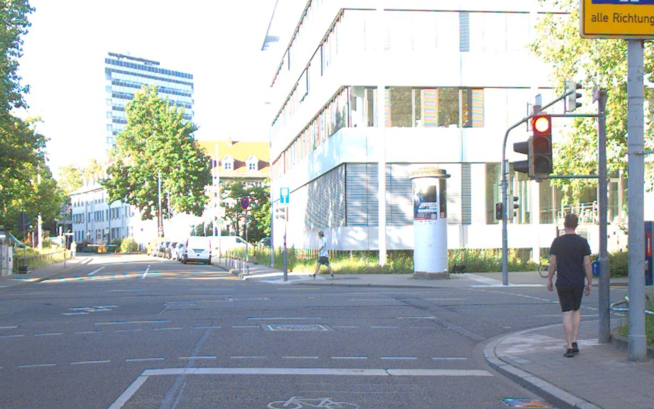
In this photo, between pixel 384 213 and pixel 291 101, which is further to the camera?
pixel 291 101

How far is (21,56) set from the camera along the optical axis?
117 feet

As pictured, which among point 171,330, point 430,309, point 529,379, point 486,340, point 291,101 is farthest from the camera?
point 291,101

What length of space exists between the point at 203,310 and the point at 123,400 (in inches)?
462

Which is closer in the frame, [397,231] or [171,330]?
[171,330]

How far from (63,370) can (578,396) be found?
6.36 m

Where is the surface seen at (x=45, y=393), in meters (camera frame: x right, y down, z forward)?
(-3.08, 1.98, 10.03)

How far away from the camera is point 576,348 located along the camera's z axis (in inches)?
483

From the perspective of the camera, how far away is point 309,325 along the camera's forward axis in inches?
671

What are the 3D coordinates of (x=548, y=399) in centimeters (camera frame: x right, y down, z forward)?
(234, 196, 970)

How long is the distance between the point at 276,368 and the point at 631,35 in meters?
5.83

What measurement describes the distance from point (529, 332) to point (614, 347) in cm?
330

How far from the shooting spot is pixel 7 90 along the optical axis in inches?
1405

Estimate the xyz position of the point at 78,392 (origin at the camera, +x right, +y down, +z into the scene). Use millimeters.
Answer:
(-2674, 1929, 9834)

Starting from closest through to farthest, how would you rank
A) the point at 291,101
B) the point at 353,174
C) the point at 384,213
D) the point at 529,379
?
the point at 529,379 → the point at 384,213 → the point at 353,174 → the point at 291,101

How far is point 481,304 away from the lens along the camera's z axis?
21.9m

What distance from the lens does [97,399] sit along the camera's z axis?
370 inches

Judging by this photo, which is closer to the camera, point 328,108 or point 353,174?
point 353,174

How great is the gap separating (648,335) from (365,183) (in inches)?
1385

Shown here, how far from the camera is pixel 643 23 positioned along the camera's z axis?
11.3 m

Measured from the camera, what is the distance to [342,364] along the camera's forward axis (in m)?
11.8

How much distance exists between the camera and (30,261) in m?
55.6

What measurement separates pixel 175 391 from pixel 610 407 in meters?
4.37
